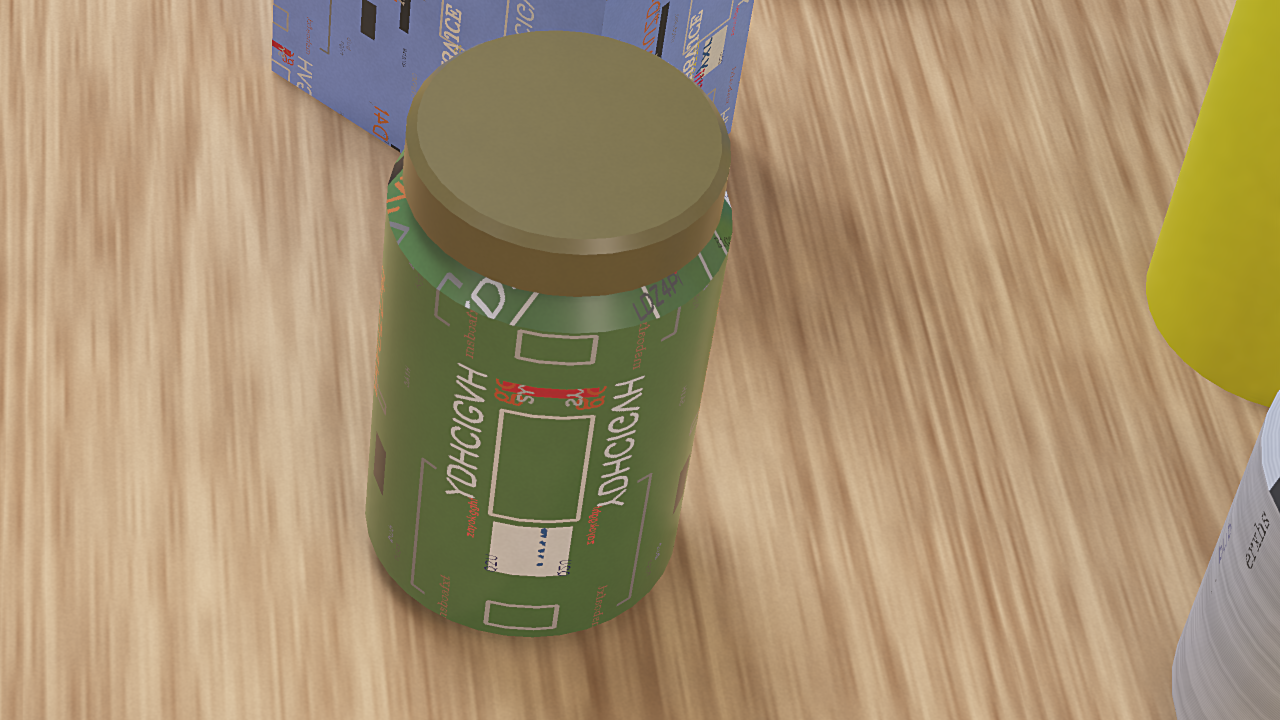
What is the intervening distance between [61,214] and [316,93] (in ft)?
0.238

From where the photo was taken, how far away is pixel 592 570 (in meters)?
0.620

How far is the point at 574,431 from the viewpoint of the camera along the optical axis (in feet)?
1.920

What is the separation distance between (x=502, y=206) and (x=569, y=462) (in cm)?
6.1

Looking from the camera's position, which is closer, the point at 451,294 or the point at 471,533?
the point at 451,294

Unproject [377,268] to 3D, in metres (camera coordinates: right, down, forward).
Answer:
(-0.061, -0.021, 0.708)

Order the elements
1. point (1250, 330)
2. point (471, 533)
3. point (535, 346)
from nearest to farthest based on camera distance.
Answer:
point (535, 346) < point (471, 533) < point (1250, 330)

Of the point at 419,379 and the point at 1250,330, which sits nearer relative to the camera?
the point at 419,379

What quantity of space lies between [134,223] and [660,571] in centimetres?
15.9

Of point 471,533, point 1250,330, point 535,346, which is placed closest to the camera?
point 535,346

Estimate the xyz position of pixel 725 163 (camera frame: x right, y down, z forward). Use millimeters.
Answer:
(16, -37, 573)

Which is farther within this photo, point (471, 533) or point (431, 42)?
point (431, 42)

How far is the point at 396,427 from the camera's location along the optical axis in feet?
1.991

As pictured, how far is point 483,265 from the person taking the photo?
1.839 ft

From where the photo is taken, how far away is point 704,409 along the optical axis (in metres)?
0.689

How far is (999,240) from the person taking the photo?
73.8 cm

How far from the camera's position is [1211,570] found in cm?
61.9

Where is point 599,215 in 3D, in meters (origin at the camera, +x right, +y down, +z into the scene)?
(-0.007, -0.027, 0.558)

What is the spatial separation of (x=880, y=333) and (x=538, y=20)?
111 millimetres

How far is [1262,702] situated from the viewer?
60.1 cm

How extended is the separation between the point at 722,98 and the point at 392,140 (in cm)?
8.1

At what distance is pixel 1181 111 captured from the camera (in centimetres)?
77.8
